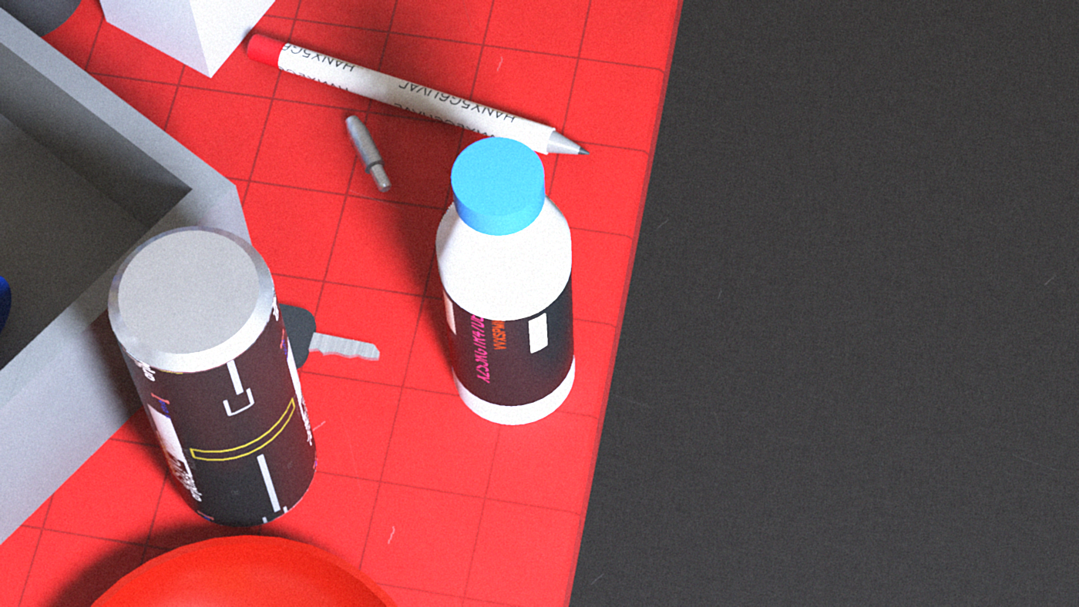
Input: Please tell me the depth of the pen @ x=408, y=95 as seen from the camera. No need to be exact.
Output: Depth: 927 millimetres.
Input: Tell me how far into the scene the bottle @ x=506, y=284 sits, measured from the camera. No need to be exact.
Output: The depth is 779 millimetres.
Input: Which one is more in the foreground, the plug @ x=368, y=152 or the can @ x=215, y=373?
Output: It's the can.
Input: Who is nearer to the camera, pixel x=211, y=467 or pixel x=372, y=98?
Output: It's pixel x=211, y=467.
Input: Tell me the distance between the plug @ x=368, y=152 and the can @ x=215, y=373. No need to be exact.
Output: Approximately 196 millimetres.
